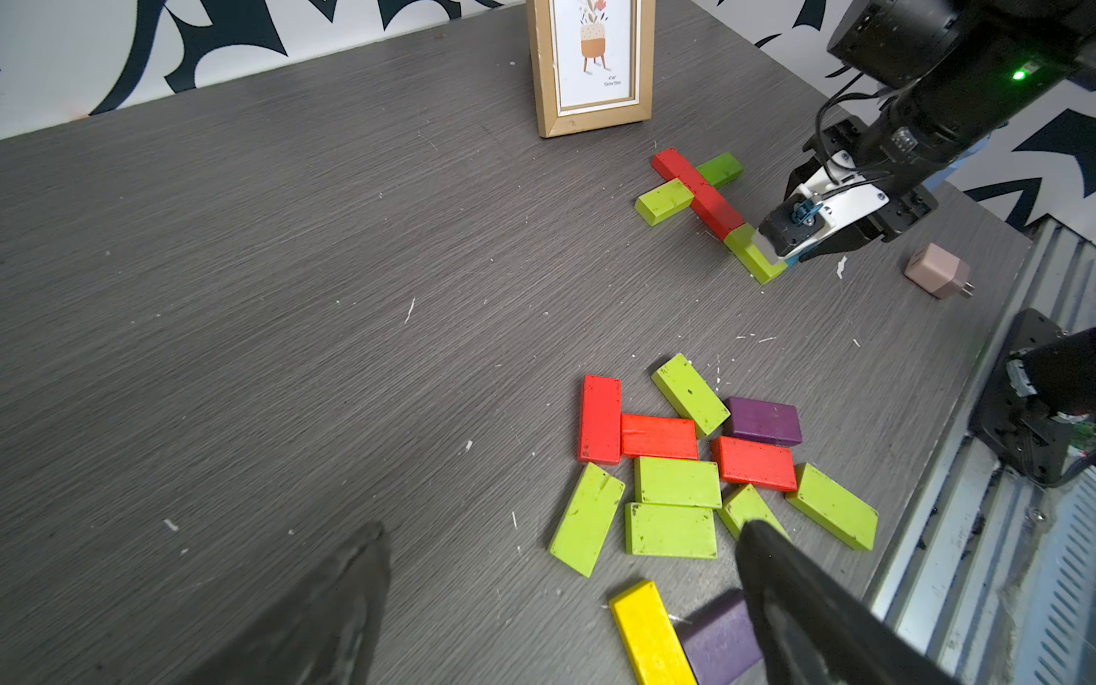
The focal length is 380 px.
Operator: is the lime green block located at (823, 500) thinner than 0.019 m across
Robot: no
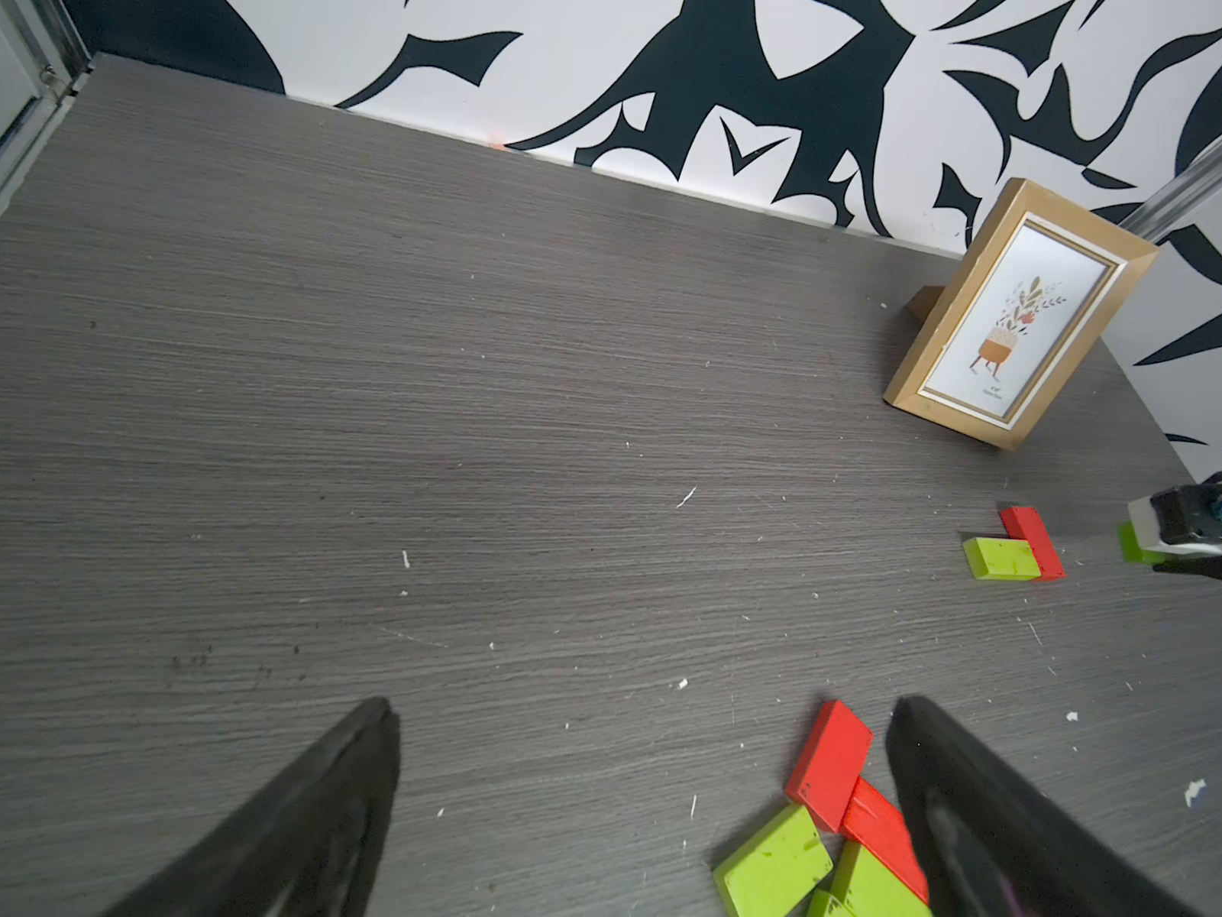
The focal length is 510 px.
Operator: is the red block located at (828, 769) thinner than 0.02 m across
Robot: no
